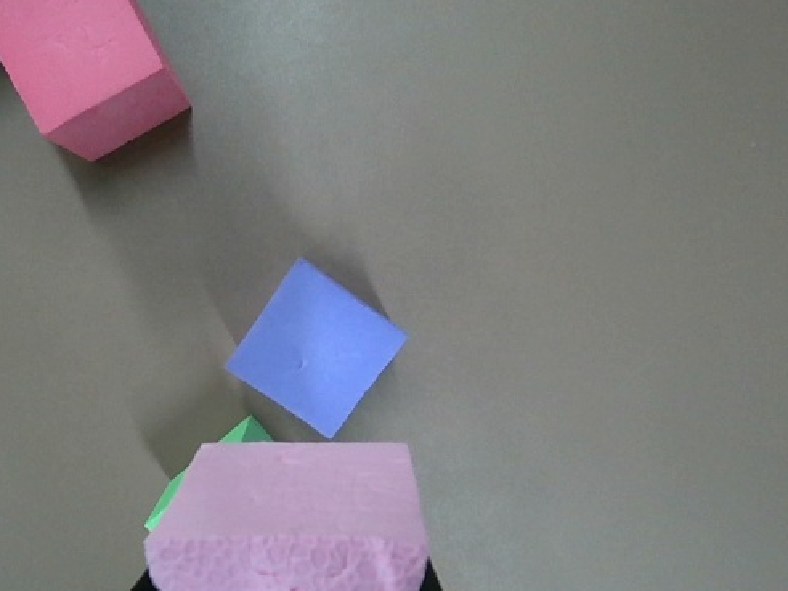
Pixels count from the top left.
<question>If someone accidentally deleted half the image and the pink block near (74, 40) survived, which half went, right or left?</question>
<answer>right</answer>
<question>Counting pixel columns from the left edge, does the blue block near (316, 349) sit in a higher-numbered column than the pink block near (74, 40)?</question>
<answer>yes</answer>
